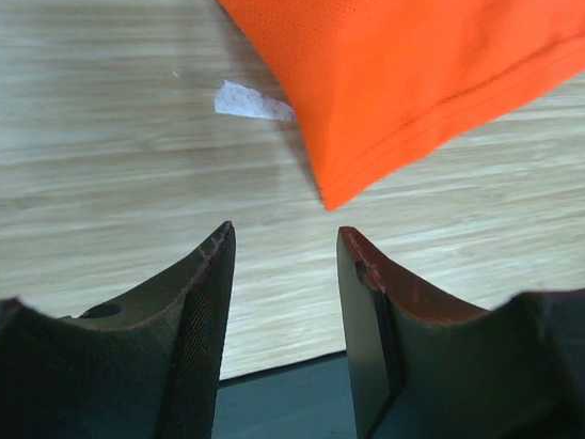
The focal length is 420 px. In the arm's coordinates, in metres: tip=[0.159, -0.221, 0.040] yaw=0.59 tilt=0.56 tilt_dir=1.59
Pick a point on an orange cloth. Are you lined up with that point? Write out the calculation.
Orange cloth: pixel (399, 35)
Spot straight below the gripper: (264, 199)
Error right in the picture ~ 0.052 m
Error up in the picture ~ 0.065 m
Picture right, in the arm's axes = (cos(yaw), sin(yaw)) = (cos(0.59), sin(0.59)) = (0.831, 0.556)
Picture up, in the arm's axes = (-sin(yaw), cos(yaw)) = (-0.556, 0.831)
Move = error right * picture right + error up * picture up = 0.052 * (0.831, 0.556) + 0.065 * (-0.556, 0.831) = (0.007, 0.083) m
Target = tip + move = (0.159, -0.221) + (0.007, 0.083) = (0.166, -0.138) m
Length of the move = sqrt(0.007**2 + 0.083**2) = 0.083 m
Lined up (within 0.02 m)? 0.083 >= 0.02, so no
